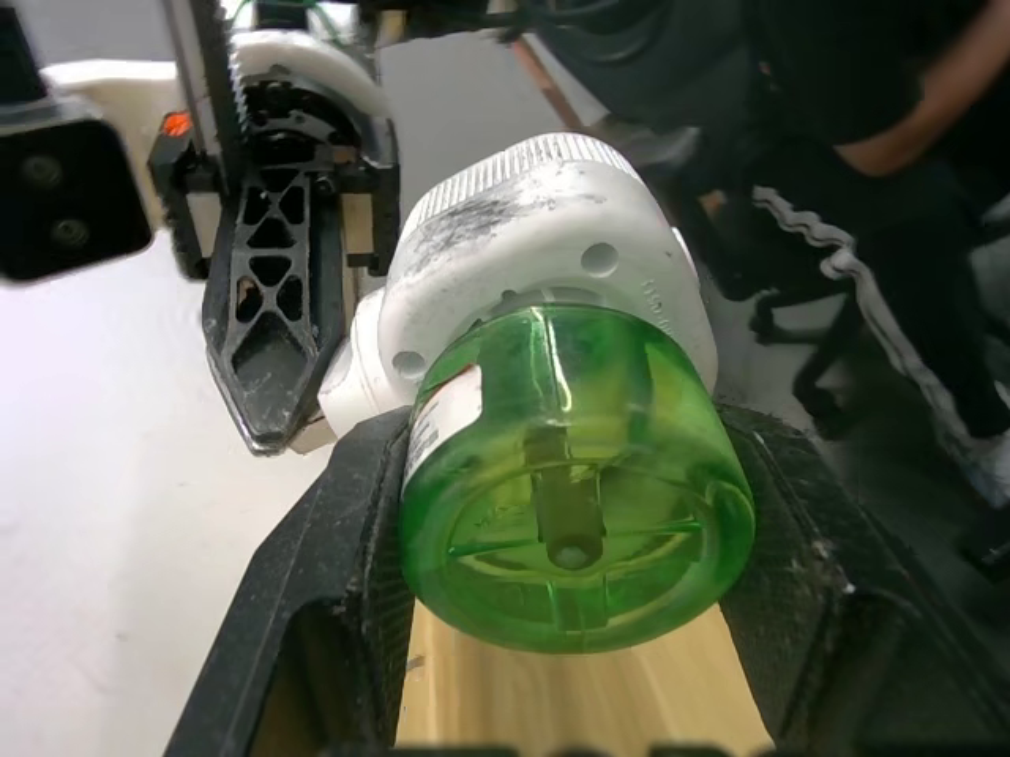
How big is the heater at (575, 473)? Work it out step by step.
Physical size ≈ 7.8 cm
Edge pixels: (433, 187), (657, 636)
Size in the image = √((657 - 433)² + (636 - 187)²) = 502 px
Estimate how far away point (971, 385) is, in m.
0.87
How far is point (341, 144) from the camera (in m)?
0.16
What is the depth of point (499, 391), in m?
0.07
